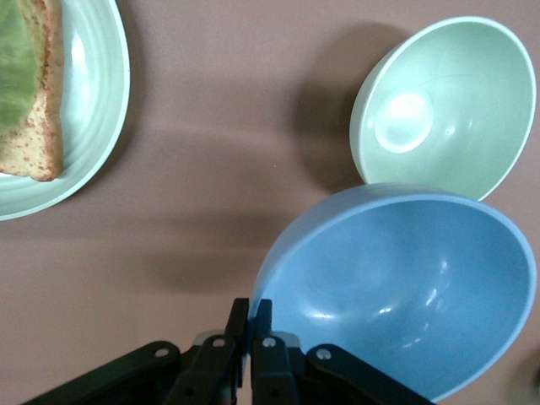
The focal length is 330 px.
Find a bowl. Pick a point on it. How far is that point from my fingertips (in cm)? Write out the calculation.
Where the fingertips would meet: pixel (252, 329), depth ≈ 16.4 cm
Bowl: pixel (413, 278), depth ≈ 18.8 cm
Ahead = object depth - fingertip depth = 18.8 - 16.4 = 2.4 cm
Right of the fingertips ≈ 9.2 cm
Down from the fingertips ≈ -2.1 cm
Straight-line distance = sqrt(ahead^2 + right^2 + down^2) = sqrt(2.4^2 + 9.2^2 + (-2.1)^2) = 9.7 cm
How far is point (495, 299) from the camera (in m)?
0.159
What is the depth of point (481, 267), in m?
0.161
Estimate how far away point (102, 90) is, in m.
0.208
